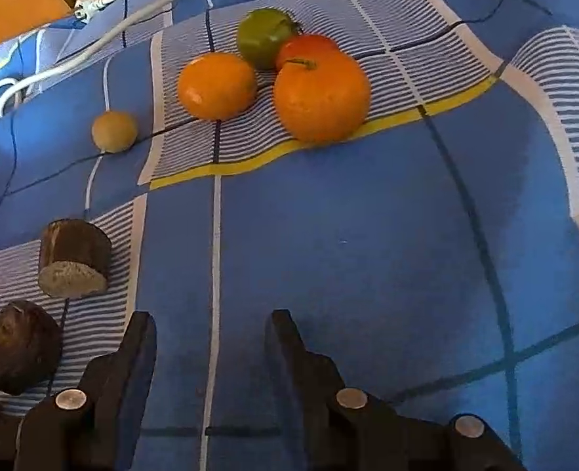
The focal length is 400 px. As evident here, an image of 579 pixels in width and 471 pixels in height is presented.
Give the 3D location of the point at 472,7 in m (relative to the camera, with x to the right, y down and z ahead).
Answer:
(0.104, -0.117, 0.175)

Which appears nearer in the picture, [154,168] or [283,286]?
[283,286]

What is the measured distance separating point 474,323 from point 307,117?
92 millimetres

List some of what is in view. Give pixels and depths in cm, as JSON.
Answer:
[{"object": "oranges", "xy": [216, 84], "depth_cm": 17.7}]

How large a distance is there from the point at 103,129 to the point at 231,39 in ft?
0.32

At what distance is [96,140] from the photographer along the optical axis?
0.666 feet

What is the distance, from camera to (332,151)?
0.523ft

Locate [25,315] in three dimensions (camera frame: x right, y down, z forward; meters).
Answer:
(-0.107, 0.035, 0.139)

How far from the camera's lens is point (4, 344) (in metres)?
0.13

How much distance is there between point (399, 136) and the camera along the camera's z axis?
153 mm

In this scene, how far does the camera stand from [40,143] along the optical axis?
0.786 ft

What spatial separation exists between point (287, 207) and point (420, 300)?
0.06m

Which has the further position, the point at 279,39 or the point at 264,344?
the point at 279,39

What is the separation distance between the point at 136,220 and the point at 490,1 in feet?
0.71

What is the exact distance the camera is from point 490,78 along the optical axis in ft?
0.49

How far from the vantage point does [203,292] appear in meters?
0.14

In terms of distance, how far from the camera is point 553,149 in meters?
0.10

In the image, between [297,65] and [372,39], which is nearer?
[297,65]
